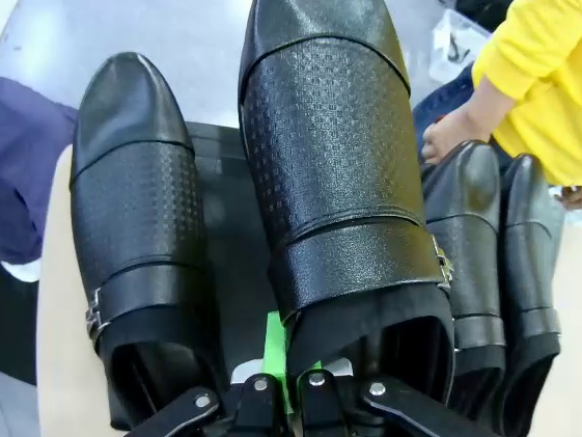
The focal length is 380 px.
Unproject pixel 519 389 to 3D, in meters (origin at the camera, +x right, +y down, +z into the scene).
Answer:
(0.199, 0.147, 0.262)

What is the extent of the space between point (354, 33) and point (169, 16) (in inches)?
58.37

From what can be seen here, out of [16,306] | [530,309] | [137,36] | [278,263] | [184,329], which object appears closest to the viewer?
[278,263]

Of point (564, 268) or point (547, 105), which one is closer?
point (547, 105)

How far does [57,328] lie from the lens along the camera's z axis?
1.030ft

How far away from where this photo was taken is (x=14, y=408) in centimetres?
98.7

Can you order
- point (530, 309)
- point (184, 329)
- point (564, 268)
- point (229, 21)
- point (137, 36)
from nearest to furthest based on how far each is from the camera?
point (184, 329)
point (530, 309)
point (564, 268)
point (137, 36)
point (229, 21)

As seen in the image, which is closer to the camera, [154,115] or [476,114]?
[154,115]

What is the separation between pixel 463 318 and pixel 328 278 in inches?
6.53

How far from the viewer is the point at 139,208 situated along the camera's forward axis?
0.658 feet

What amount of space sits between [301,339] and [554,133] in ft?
1.698

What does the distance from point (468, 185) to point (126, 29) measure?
1.474 m

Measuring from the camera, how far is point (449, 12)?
1.506 m

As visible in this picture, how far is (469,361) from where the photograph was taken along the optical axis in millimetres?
218

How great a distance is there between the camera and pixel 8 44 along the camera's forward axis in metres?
1.155

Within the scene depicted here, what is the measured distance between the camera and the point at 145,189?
0.671 ft

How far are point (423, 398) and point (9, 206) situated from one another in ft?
2.544

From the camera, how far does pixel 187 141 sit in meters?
0.230

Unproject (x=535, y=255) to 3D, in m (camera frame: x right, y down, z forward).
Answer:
(0.207, 0.030, 0.273)

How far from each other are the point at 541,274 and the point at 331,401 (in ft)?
0.871

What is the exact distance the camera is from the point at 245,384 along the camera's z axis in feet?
0.343

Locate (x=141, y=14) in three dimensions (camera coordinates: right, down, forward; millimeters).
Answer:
(-604, -835, 1298)
